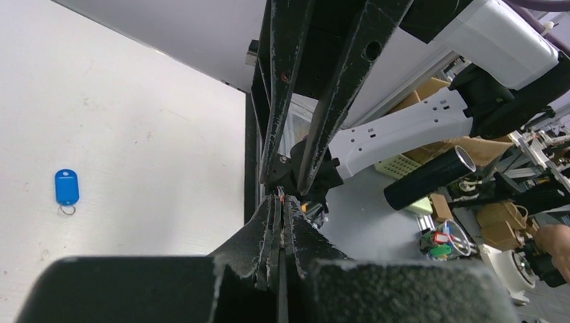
Which has the larger depth value, the spot at pixel x=333, y=34 or the spot at pixel x=238, y=242?
spot at pixel x=333, y=34
Which has the larger depth value, the spot at pixel x=215, y=275 or the spot at pixel x=491, y=198?
spot at pixel x=491, y=198
Which has the larger depth value, the spot at pixel x=63, y=107 or the spot at pixel x=392, y=97?
spot at pixel x=392, y=97
Tell me how far into the scene the spot at pixel x=566, y=167 sits, measured from the camera. [mm] A rough figure will do.
3219
What is the direct line distance between the spot at pixel x=566, y=167 and the spot at pixel x=215, y=275? [mm] A rough figure will do.
4348
